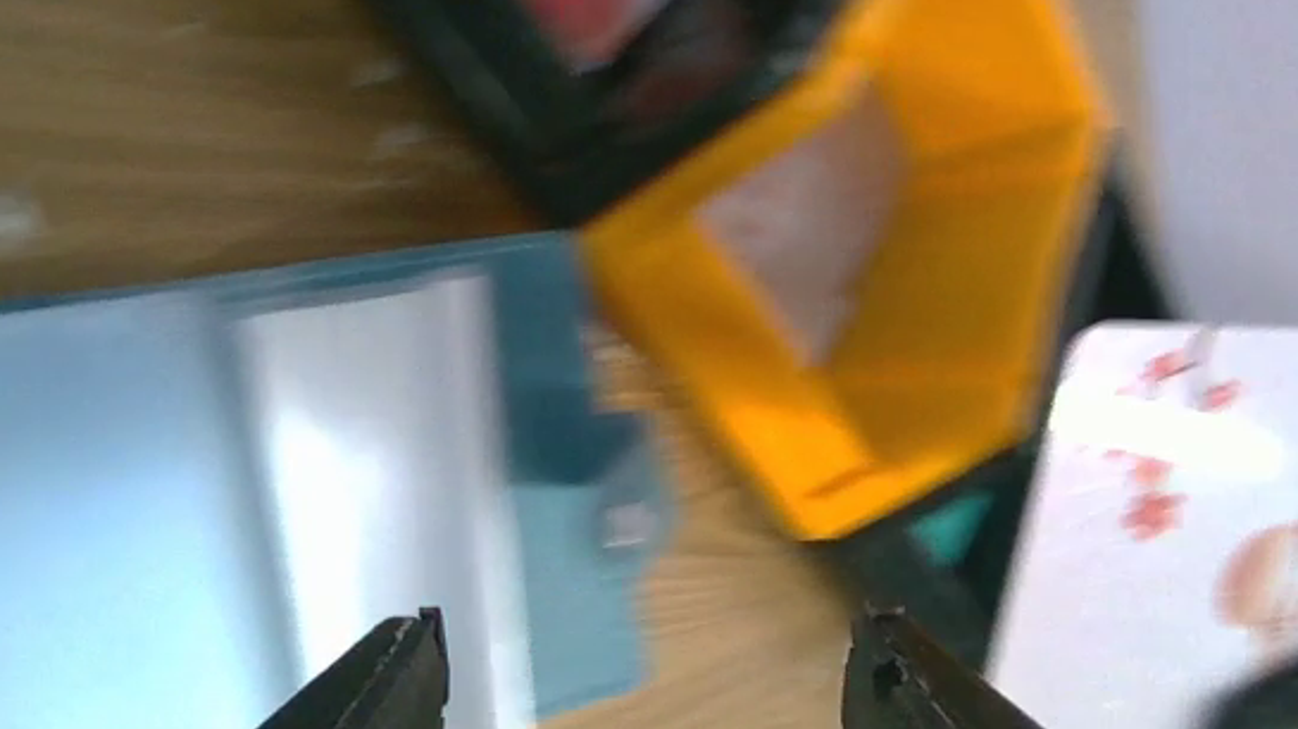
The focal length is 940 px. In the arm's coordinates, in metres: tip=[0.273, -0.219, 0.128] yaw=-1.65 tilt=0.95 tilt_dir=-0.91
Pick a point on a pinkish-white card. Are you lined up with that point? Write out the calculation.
Pinkish-white card: at (1168, 460)
Where the gripper would land if it went straight down: (225, 589)
Gap right in the image: about 0.029 m
Gap up in the image: about 0.020 m
Image right, in the arm's axes = (cos(yaw), sin(yaw)) = (cos(-1.65), sin(-1.65)) = (-0.079, -0.997)
Image up, in the arm's axes = (-sin(yaw), cos(yaw)) = (0.997, -0.079)
Move = gap right * image right + gap up * image up = 0.029 * (-0.079, -0.997) + 0.020 * (0.997, -0.079) = (0.018, -0.030) m
Goal = tip + move = (0.273, -0.219) + (0.018, -0.030) = (0.291, -0.249) m
Length of the move = sqrt(0.018^2 + (-0.030)^2) = 0.035 m
Lined up (within 0.02 m)? 0.035 >= 0.02, so no
